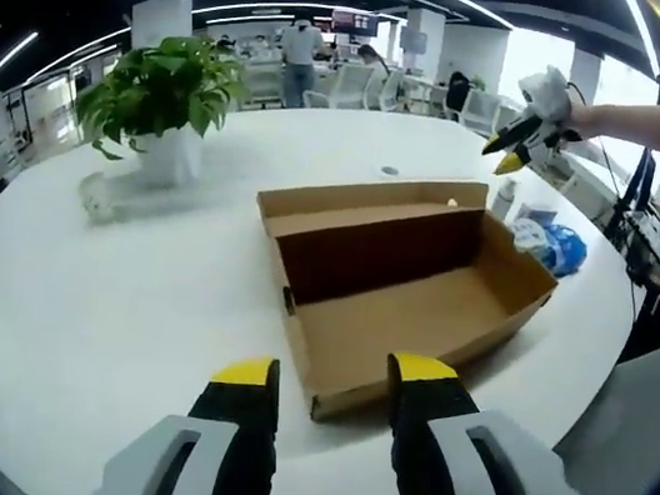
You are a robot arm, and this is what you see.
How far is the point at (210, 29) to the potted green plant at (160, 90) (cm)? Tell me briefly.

Looks like 655.5 centimetres.

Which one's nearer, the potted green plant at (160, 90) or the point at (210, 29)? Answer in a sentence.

The potted green plant at (160, 90) is nearer.

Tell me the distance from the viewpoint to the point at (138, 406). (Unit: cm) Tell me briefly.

17.7 centimetres or so.

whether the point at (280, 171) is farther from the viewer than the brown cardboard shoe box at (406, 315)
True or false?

true

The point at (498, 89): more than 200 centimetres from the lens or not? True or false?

true

